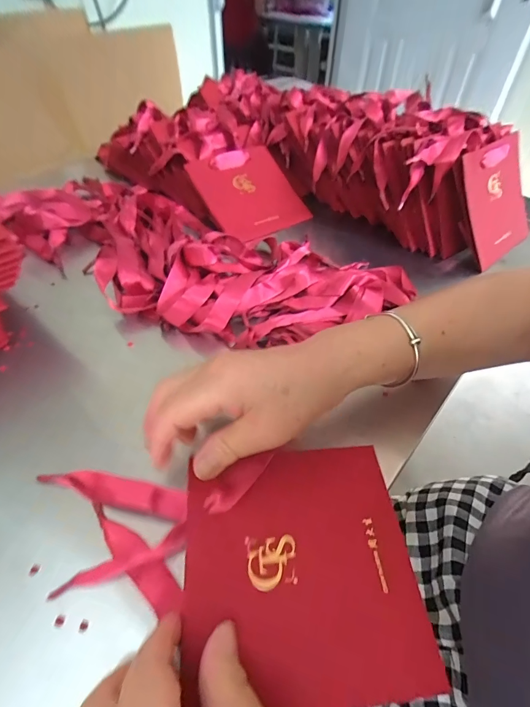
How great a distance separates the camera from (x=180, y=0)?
3.587ft

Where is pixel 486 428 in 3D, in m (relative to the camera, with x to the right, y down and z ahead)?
(0.811, 0.275, 1.248)

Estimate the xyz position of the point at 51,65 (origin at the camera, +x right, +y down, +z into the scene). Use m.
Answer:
(-0.455, -0.614, 0.774)

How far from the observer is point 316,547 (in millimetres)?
221

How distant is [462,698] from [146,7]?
1713 mm

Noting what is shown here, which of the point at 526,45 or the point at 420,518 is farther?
the point at 526,45

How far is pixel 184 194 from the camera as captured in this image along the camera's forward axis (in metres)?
0.527

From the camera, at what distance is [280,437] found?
0.706ft

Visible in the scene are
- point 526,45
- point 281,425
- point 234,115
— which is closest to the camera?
point 281,425

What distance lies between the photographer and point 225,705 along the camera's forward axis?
0.481ft

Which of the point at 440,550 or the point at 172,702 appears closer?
the point at 172,702

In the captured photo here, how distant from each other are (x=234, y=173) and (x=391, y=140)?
0.705 ft

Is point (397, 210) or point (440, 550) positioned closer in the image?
point (440, 550)

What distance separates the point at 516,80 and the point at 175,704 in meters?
2.489

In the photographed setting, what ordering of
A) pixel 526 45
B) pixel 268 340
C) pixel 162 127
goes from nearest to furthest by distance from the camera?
1. pixel 268 340
2. pixel 162 127
3. pixel 526 45

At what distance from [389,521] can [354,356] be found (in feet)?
0.386

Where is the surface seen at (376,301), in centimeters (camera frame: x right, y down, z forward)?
(11.6, -5.4, 35.9)

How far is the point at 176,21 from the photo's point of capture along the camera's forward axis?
3.793 ft

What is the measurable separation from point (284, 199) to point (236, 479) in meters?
0.427

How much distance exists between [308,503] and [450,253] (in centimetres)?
39.2

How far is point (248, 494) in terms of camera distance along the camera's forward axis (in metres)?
0.232

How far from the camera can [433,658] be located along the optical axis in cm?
18.7

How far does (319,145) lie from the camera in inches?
19.89
